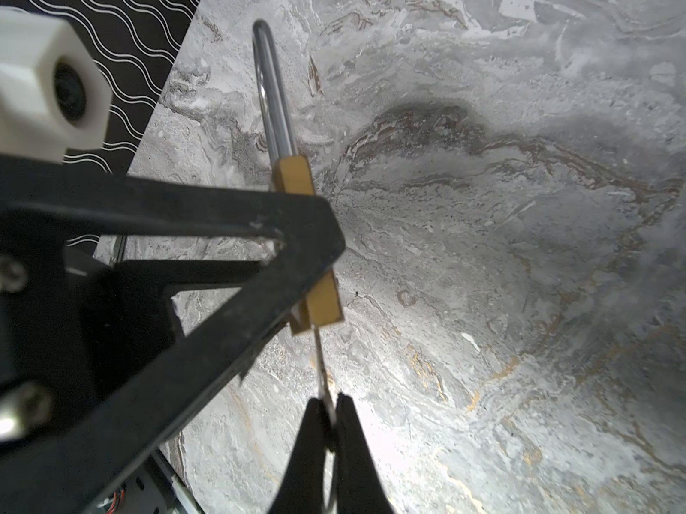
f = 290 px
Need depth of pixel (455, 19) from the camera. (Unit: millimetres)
Looks like 250 mm.
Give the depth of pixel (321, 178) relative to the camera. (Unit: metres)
The depth is 0.278 m.
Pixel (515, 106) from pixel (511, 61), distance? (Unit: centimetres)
Roughly 3.7 cm in a straight line.
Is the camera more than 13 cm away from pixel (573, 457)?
yes
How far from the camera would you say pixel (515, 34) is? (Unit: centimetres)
Maybe 22.7 cm.
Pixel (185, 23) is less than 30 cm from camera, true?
no
